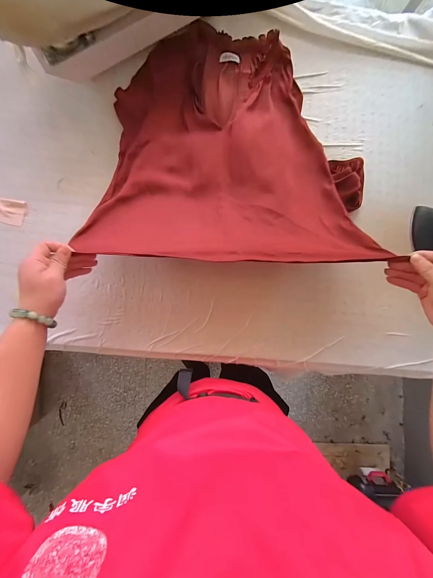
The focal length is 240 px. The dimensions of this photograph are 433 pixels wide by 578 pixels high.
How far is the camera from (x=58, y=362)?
54.64 inches

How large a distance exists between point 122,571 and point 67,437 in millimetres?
1613

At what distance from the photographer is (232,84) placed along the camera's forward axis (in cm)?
57.4

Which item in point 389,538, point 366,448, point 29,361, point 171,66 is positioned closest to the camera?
point 389,538

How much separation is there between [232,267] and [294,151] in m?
0.298

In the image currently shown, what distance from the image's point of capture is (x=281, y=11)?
0.568 m

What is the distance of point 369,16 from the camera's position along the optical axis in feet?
1.991

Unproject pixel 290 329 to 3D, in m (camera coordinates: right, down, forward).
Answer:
(0.175, 0.096, 0.569)

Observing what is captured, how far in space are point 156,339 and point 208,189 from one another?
0.352 m

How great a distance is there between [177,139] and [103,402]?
56.30 inches

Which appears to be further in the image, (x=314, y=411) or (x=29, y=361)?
(x=314, y=411)

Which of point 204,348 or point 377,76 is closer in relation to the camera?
point 204,348

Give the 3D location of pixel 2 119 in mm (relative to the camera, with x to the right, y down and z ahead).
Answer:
(-498, -393, 559)

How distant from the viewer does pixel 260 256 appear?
428mm

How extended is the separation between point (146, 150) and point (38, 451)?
5.582 ft

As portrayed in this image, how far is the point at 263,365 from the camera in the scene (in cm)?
55.1

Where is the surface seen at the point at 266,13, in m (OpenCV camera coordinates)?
(0.119, -0.660, 0.576)

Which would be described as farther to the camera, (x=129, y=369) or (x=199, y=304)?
(x=129, y=369)

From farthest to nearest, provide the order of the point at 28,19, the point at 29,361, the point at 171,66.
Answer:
1. the point at 171,66
2. the point at 28,19
3. the point at 29,361

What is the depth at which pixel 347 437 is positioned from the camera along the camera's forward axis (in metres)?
1.444

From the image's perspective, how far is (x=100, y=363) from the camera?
4.618ft

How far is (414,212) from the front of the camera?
1.920ft

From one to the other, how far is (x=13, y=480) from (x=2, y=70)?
179.7cm
